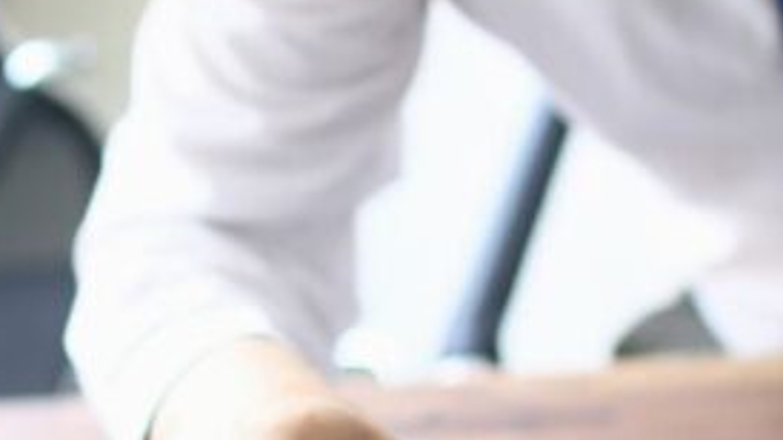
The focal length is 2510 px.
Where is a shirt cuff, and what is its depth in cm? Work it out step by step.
Pixel: (164, 375)
Endpoints: (110, 435), (247, 310)
Apparent size = √((247 - 110)² + (435 - 310)²) = 185 px
True size ≈ 8.9 cm
Distance = focal length × true size / apparent size = 2510 × 8.9 / 185 = 120.8 cm
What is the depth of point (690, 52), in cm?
125.6
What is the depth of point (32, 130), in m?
1.924
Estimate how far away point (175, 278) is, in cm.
125.0
